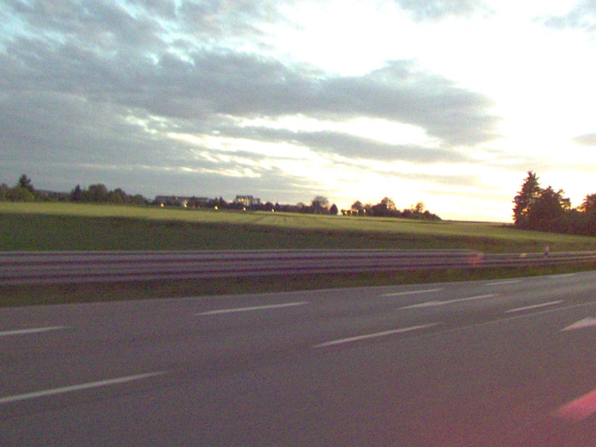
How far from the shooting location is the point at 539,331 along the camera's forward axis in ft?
29.6

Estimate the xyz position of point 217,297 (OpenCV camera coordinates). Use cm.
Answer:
(-205, 182, 1344)

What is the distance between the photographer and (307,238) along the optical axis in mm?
35344

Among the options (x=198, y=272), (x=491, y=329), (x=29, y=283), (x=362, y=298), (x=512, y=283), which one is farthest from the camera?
(x=512, y=283)

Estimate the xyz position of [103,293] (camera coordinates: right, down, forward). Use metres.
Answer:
(-5.55, 1.91, 14.79)

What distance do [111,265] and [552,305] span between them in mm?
10590

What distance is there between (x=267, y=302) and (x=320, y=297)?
1.76 m

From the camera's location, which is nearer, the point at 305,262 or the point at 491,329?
the point at 491,329

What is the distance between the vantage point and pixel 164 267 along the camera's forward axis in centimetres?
1417

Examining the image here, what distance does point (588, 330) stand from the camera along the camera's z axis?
925 cm

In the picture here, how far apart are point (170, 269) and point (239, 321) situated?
5276 millimetres

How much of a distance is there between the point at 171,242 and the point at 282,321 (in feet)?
64.0

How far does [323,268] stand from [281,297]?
428 centimetres

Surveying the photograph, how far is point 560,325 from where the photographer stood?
31.6ft

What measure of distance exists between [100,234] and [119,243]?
772 centimetres

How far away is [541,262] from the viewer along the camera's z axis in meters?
26.0

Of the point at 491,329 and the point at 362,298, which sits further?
the point at 362,298

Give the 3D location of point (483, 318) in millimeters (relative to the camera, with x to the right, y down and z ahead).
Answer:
(3541, 1750, 10476)

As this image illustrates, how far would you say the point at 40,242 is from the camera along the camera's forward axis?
75.5ft

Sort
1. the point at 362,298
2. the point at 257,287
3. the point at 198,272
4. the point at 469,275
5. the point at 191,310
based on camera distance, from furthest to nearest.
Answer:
the point at 469,275 → the point at 257,287 → the point at 198,272 → the point at 362,298 → the point at 191,310

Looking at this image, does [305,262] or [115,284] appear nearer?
[115,284]

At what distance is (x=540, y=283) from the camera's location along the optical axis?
18846 mm

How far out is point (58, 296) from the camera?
41.7 ft
